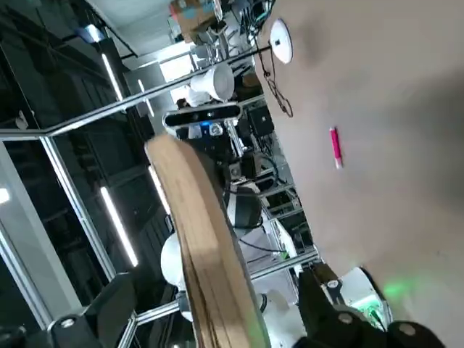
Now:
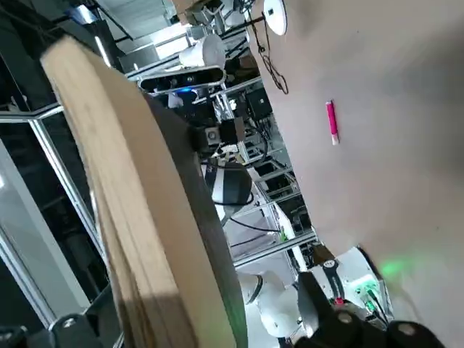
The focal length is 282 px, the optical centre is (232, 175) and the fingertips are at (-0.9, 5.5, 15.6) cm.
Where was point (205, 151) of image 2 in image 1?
[227, 184]
